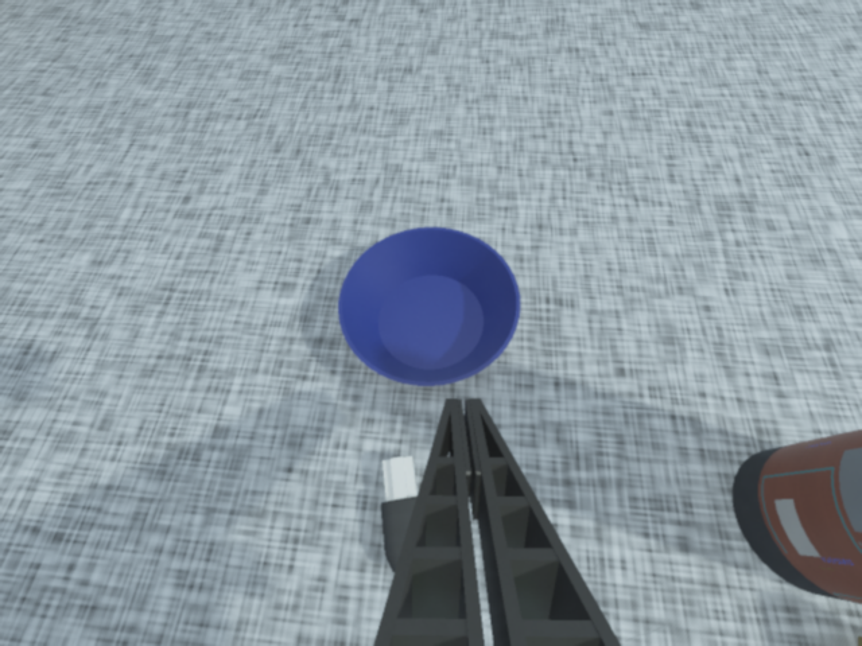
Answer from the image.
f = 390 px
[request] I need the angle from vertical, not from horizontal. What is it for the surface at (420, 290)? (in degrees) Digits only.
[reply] 90
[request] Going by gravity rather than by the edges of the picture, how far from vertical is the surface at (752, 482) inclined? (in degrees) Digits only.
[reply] 0
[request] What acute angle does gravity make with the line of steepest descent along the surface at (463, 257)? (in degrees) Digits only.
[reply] 32
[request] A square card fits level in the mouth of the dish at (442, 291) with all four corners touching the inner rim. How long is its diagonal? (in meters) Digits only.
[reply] 0.08
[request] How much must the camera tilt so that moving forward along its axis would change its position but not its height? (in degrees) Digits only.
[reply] 64
